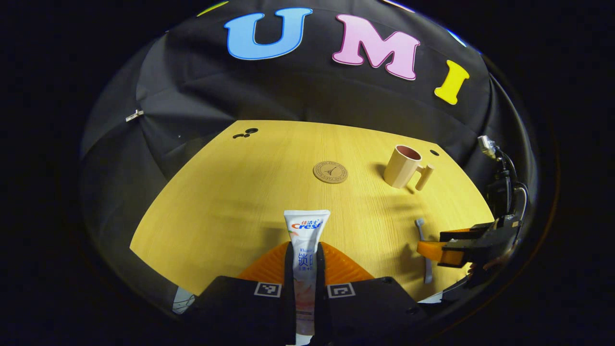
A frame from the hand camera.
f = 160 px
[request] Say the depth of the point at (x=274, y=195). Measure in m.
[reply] Somewhere near 0.329 m.
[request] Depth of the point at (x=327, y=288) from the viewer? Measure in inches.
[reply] About 2.5 in.
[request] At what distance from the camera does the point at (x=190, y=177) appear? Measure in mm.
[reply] Roughly 347 mm from the viewpoint.
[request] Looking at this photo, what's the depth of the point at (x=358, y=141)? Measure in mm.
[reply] About 571 mm from the camera.
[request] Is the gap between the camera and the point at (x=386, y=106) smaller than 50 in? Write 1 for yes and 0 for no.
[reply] 1
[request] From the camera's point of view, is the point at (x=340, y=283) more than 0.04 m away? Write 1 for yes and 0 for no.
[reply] 1
